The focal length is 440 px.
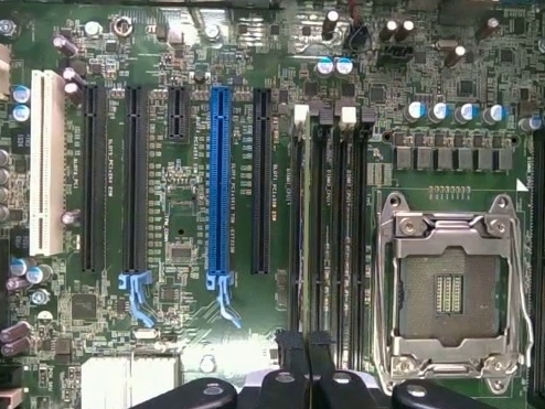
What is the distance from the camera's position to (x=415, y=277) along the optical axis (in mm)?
215

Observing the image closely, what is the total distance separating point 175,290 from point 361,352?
0.098m

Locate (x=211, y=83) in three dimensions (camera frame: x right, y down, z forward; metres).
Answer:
(-0.030, -0.060, 0.218)

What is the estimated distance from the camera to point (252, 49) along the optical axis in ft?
0.716

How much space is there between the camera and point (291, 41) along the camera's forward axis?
218mm

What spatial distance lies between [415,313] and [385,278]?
23 millimetres

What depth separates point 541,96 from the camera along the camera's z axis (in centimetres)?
21.9

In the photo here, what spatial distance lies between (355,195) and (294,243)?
3.9cm

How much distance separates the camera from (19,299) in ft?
0.709

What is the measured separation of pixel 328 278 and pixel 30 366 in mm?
154

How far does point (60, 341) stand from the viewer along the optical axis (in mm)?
216

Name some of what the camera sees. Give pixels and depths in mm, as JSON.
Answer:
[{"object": "socket", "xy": [448, 292], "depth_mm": 216}, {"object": "board", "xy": [190, 216], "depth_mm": 218}]

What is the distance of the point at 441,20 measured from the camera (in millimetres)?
218

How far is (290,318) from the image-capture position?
0.712 ft

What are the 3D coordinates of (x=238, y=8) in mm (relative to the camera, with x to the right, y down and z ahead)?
(-17, -98, 218)
